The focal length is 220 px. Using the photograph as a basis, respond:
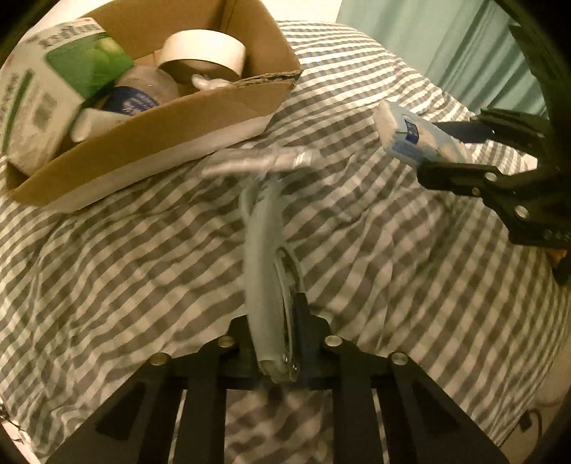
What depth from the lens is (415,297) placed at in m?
0.13

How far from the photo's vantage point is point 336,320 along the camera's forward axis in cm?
12.5

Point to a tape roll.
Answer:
(203, 53)

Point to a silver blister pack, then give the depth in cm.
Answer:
[260,160], 16.4 cm

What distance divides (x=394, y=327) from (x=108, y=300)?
0.21 metres

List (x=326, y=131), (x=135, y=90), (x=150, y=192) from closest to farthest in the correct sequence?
(x=135, y=90) < (x=150, y=192) < (x=326, y=131)

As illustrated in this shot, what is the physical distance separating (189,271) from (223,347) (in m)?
0.08

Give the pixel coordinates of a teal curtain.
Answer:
[421,39]

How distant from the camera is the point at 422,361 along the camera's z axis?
4.25 inches

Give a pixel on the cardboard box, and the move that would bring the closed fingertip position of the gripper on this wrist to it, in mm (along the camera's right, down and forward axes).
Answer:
[150, 142], offset (-80, -98, -20)

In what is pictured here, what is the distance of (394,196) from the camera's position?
0.16m

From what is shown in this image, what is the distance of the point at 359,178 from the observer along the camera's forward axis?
17.9cm

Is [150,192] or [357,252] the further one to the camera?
[150,192]

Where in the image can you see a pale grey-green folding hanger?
[262, 257]

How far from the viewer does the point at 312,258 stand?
145 millimetres

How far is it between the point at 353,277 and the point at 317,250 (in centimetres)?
3.0

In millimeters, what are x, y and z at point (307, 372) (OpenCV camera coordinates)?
(10, 43, 65)

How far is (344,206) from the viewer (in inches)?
6.58

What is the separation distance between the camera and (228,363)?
2.75 inches

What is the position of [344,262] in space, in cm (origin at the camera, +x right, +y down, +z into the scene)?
(4.4, 1.2, 14.2)

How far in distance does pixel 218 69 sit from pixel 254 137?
7.5 centimetres
